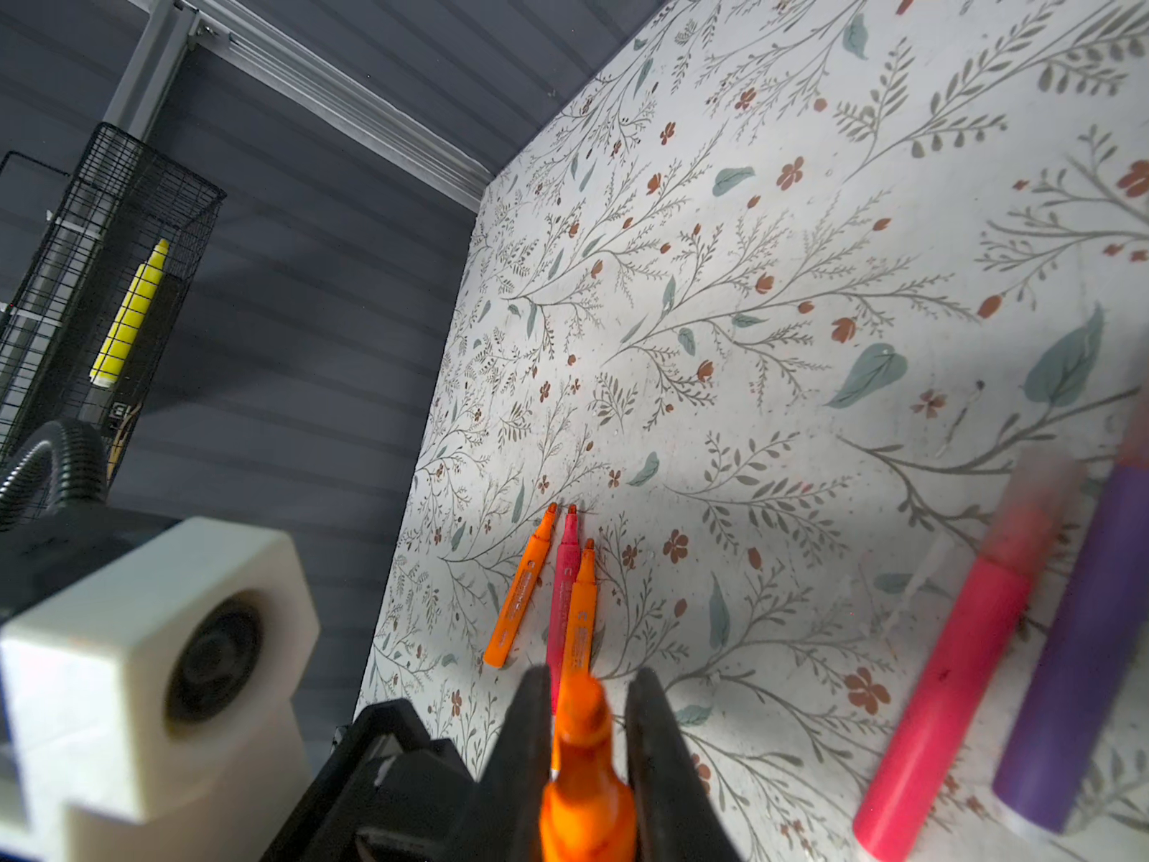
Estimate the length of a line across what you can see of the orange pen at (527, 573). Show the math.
True size: about 11.8 cm
Edge pixels: (492, 666), (554, 504)
Size in the image = sqrt((554 - 492)^2 + (666 - 504)^2) = 173 px
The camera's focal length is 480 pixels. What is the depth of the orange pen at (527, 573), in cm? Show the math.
Depth = focal length * true size / size in the image = 480 * 11.8 / 173 = 32.7 cm
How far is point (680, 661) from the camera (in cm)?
23.8
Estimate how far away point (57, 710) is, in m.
0.064
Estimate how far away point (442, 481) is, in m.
0.542
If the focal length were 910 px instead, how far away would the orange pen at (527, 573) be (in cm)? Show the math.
Depth = focal length * true size / size in the image = 910 * 11.8 / 173 = 62.1 cm
